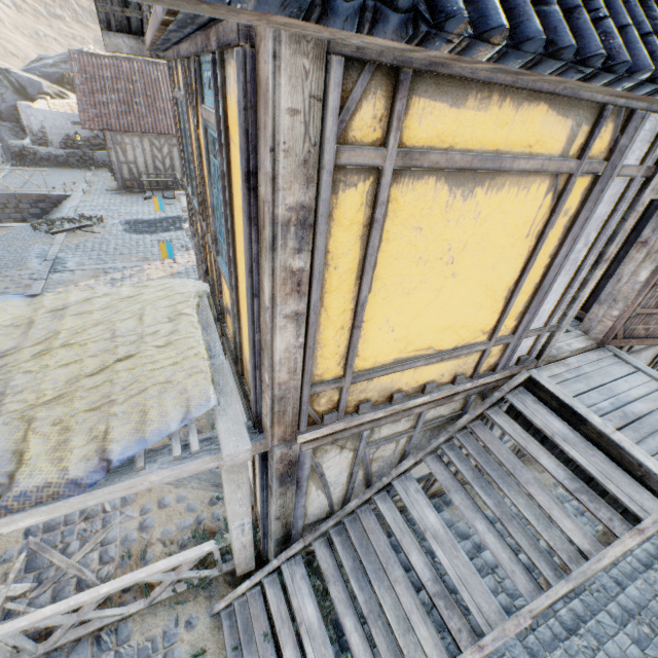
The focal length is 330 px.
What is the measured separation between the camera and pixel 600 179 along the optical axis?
9.07 feet

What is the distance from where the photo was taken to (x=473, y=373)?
3.85 m

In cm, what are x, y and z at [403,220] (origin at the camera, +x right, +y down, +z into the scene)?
(50, -73, 220)

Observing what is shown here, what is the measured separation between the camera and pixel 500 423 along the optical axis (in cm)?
401

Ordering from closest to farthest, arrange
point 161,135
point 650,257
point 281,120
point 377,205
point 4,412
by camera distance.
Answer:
point 281,120, point 377,205, point 4,412, point 650,257, point 161,135

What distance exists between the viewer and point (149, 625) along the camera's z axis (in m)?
4.15

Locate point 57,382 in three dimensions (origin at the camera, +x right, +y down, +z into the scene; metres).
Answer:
(-2.62, 0.52, 3.18)

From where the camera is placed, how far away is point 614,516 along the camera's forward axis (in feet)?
10.3

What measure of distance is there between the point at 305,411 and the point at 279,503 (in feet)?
4.62

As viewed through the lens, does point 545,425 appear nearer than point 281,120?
No

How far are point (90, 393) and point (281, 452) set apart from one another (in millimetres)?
1894

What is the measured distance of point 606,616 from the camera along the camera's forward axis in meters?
4.73

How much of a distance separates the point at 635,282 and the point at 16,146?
1188 inches

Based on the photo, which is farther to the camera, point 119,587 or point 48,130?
point 48,130

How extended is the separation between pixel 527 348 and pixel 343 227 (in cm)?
329

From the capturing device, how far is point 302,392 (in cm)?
274

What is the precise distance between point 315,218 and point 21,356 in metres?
3.58

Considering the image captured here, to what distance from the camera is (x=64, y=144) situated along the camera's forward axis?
69.7ft

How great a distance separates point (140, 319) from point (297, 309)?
2862mm

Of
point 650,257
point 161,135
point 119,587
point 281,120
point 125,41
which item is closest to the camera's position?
point 281,120

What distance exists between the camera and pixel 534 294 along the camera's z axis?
3.42 m

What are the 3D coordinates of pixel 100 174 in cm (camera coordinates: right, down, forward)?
(-1441, -974, 2072)

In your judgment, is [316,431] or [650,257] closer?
[316,431]
